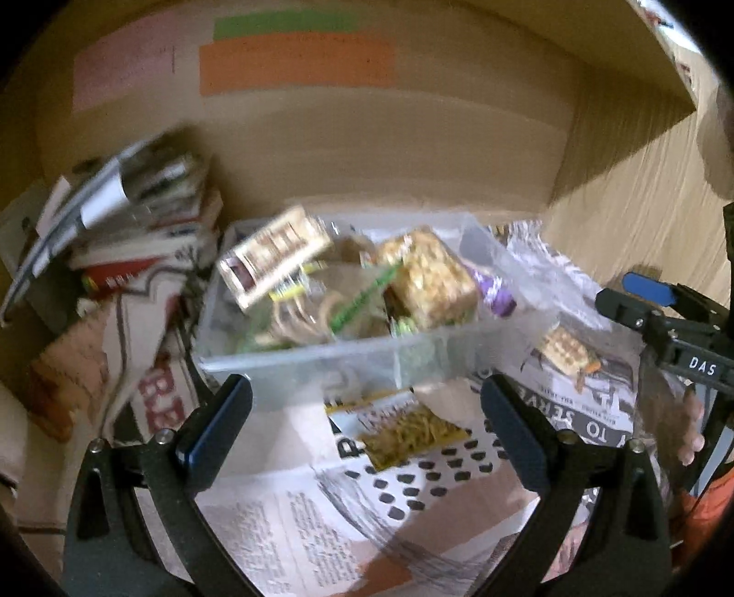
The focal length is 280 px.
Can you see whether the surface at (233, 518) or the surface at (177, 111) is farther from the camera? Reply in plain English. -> My answer is the surface at (177, 111).
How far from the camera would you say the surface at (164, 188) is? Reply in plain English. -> 6.7 inches or so.
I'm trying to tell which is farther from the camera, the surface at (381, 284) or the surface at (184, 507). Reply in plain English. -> It would be the surface at (381, 284).
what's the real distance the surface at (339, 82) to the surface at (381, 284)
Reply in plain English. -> Somewhere around 9.2 inches.
